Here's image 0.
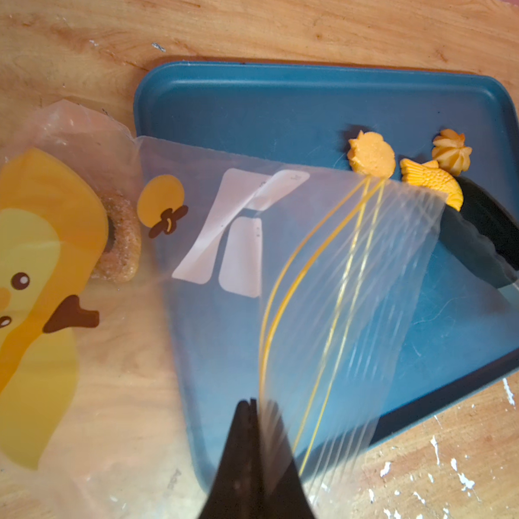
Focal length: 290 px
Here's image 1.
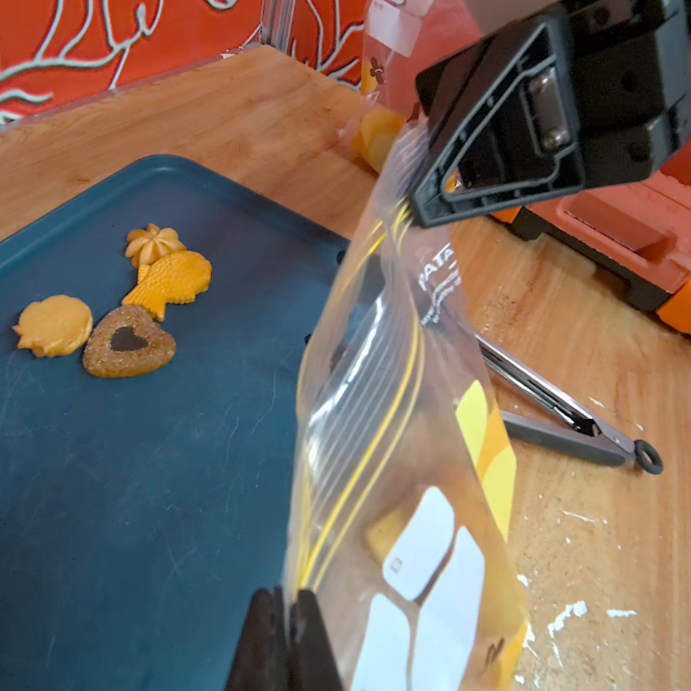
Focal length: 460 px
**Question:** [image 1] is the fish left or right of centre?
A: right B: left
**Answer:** B: left

